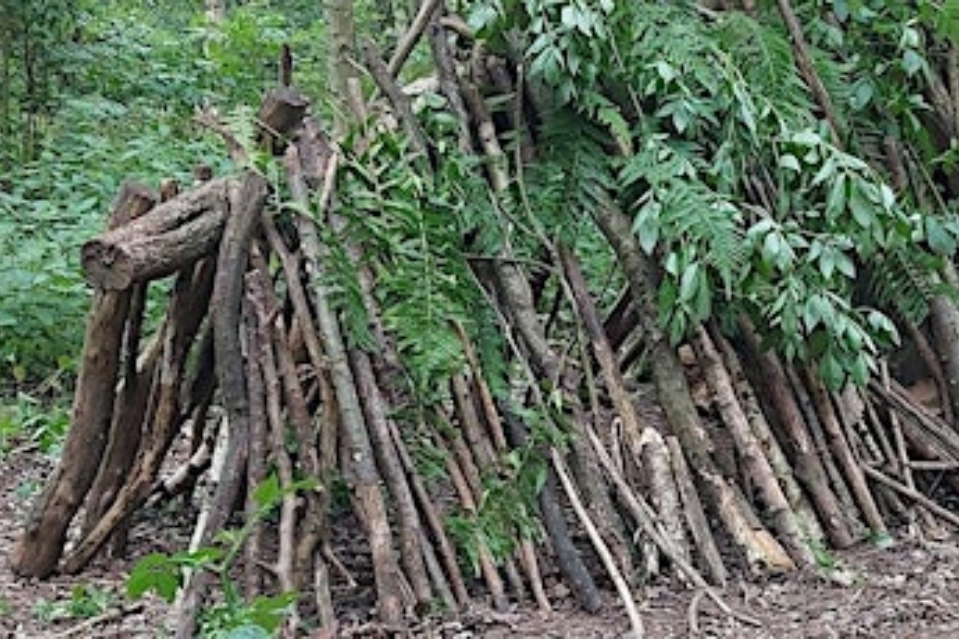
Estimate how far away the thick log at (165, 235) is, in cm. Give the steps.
Opposite edges: (86, 278), (228, 205)
Real size ≈ 36.5 cm
Apparent size = sqrt((228 - 86)^2 + (278 - 205)^2) = 160 px
Focal length ≈ 1360 px
Depth = focal length * real size / apparent size = 1360 * 36.5 / 160 = 310.2 cm
